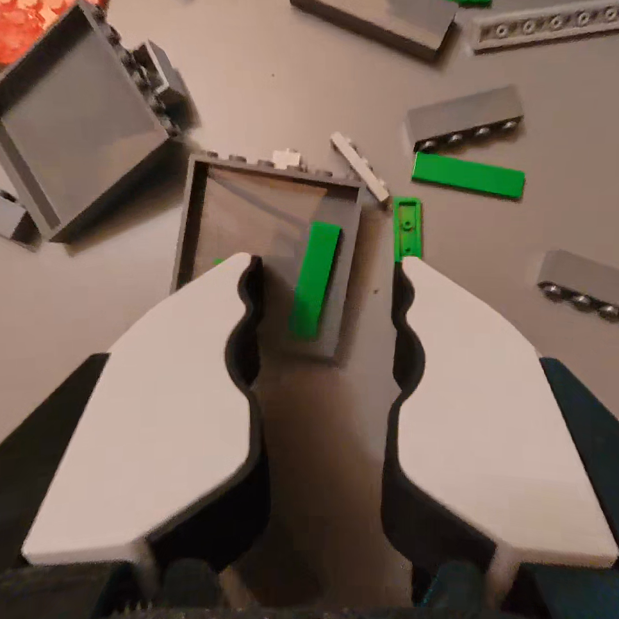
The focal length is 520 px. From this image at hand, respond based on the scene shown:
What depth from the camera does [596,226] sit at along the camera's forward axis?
146mm

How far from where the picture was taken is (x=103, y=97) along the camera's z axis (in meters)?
0.151

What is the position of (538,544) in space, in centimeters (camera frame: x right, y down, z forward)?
(2.8, 2.9, 6.3)

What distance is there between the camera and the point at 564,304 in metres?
0.145

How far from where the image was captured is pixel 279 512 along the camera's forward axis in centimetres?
14.7

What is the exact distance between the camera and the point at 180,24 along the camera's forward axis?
16.1 cm

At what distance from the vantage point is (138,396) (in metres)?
0.085

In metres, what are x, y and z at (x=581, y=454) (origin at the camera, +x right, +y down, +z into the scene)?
(0.040, 0.021, 0.074)

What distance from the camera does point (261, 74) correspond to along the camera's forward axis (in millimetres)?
158

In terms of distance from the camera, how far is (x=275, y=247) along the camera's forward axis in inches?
5.95

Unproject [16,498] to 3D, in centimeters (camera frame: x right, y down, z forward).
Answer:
(-3.8, 2.4, 6.9)

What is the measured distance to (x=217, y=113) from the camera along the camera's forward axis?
158 mm
